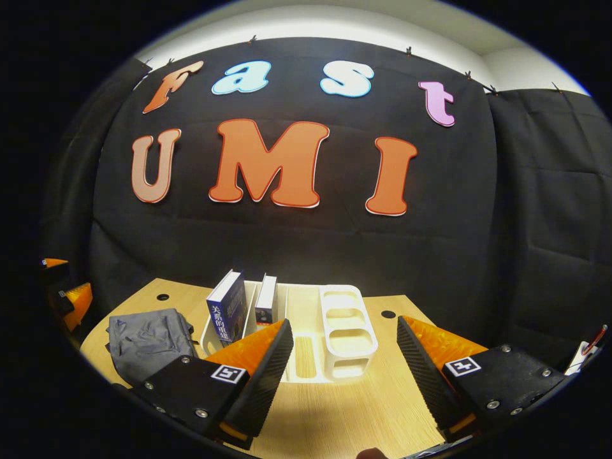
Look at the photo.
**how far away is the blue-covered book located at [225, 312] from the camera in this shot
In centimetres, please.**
31.9

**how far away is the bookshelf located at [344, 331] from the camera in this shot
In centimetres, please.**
37.1

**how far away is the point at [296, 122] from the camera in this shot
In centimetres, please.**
55.0

